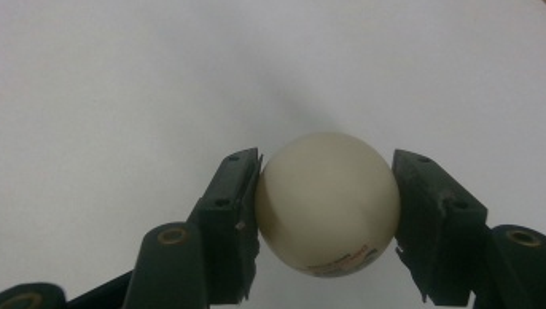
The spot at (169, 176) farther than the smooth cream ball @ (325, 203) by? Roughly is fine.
~119 millimetres
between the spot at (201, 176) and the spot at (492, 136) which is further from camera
the spot at (492, 136)
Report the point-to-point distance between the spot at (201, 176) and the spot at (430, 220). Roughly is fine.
~142 millimetres
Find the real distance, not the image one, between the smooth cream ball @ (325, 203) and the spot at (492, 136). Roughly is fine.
~211 millimetres
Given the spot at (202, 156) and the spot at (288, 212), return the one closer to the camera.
the spot at (288, 212)
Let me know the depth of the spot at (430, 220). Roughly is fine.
~68 millimetres
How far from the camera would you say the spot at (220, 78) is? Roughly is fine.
~208 millimetres
